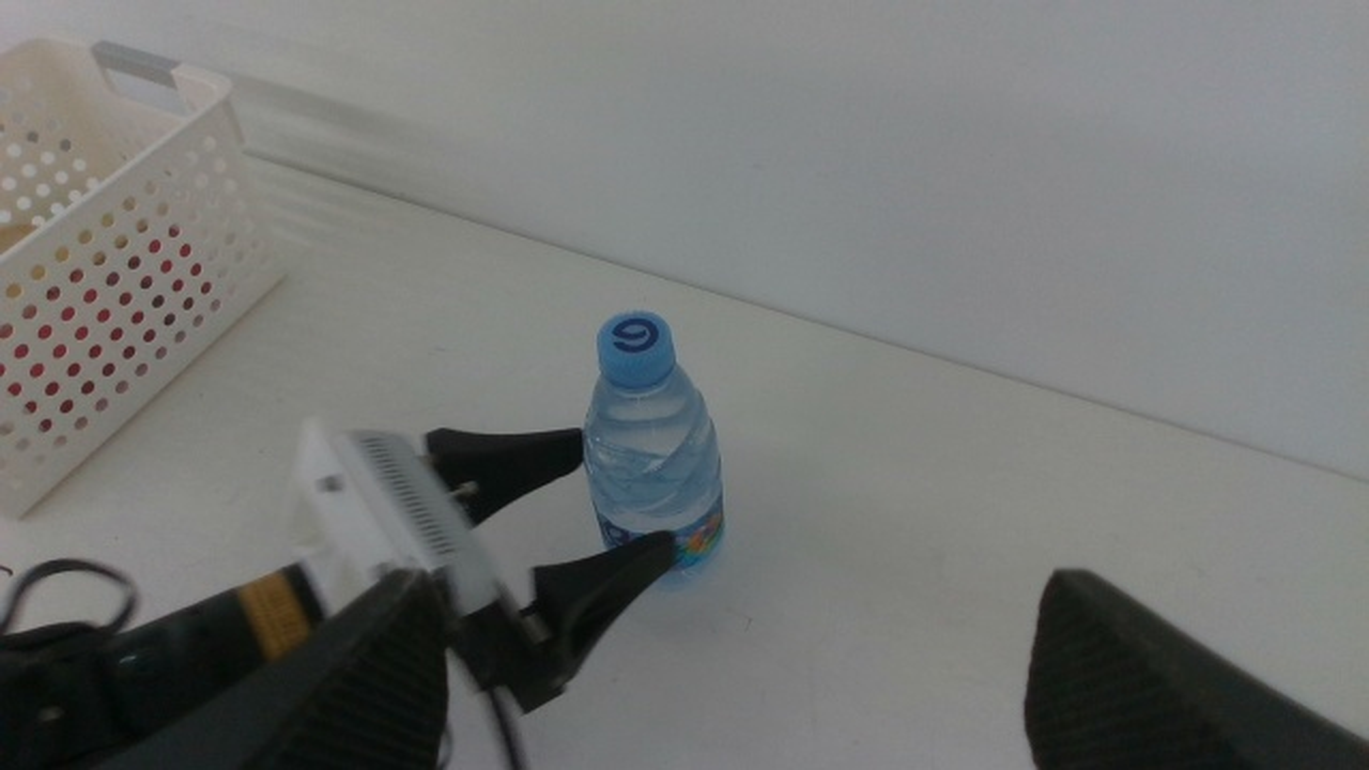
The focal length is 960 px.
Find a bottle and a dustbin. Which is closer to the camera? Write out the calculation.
Bottle: at (655, 448), depth ≈ 41.4 cm
Dustbin: at (108, 255), depth ≈ 52.6 cm
Compare the depths: 41.4 < 52.6
Closer: bottle
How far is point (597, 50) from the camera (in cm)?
53.7
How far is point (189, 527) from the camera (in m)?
0.537
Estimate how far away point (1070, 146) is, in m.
0.457
